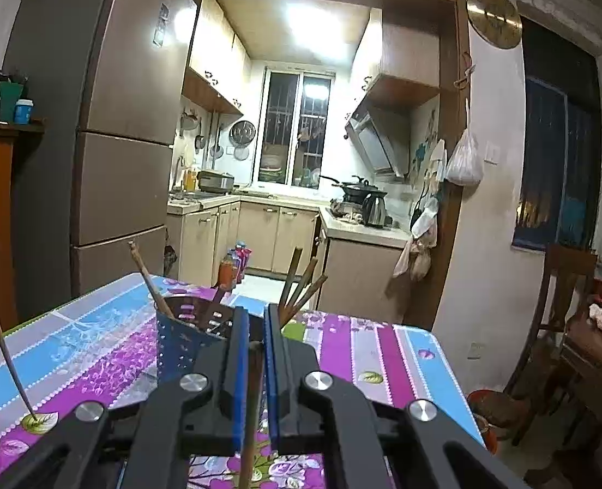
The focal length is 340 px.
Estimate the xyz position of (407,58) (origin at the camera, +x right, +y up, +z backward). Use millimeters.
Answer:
(627, 1022, -1595)

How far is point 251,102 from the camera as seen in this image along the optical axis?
348.7 centimetres

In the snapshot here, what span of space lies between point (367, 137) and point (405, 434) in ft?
9.194

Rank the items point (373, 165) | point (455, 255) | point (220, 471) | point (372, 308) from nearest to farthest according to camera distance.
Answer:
point (220, 471) < point (455, 255) < point (372, 308) < point (373, 165)

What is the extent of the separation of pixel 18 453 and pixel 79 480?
35.8cm

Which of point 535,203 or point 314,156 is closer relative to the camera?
point 535,203

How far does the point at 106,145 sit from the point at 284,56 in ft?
9.589

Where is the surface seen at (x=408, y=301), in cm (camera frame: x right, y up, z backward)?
(61.8, -32.2, -183.4)

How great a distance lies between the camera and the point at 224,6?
2081 millimetres

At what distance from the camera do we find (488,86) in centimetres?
133.7

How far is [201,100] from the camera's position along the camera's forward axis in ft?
9.129

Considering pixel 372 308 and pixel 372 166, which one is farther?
pixel 372 166

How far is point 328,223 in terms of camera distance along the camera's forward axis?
2033 millimetres

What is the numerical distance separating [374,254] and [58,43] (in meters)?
1.745

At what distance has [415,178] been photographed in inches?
84.72

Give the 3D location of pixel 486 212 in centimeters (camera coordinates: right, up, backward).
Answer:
(90.9, 14.8, -145.1)

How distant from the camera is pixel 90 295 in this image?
62.8cm

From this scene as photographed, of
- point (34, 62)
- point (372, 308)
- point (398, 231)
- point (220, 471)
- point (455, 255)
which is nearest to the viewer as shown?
point (220, 471)

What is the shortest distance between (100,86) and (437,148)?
4.993ft

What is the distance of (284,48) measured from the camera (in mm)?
2975

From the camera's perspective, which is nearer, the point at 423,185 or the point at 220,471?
the point at 220,471

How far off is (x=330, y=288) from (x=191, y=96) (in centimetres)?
209.5

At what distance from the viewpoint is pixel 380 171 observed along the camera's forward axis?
2717mm
